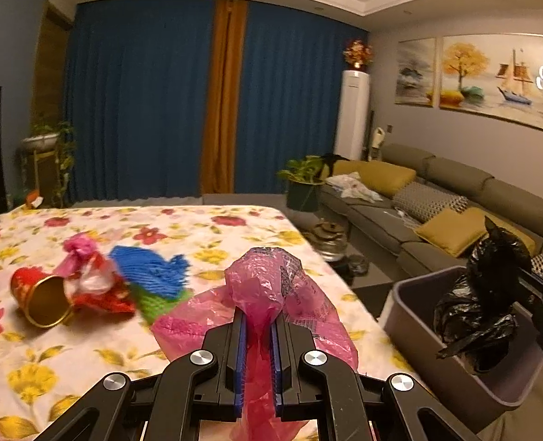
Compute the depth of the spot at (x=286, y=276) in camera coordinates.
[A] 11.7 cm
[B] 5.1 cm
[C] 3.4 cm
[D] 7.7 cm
A
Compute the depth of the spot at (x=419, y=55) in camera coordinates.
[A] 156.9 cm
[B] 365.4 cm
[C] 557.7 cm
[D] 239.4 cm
D
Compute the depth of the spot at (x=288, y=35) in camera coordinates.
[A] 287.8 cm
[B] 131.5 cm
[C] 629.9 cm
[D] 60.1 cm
A
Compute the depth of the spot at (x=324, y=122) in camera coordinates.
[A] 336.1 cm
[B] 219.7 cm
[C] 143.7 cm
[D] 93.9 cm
A
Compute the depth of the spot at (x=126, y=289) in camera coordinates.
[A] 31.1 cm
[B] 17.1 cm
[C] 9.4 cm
A
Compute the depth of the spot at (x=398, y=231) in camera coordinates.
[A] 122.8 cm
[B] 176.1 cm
B
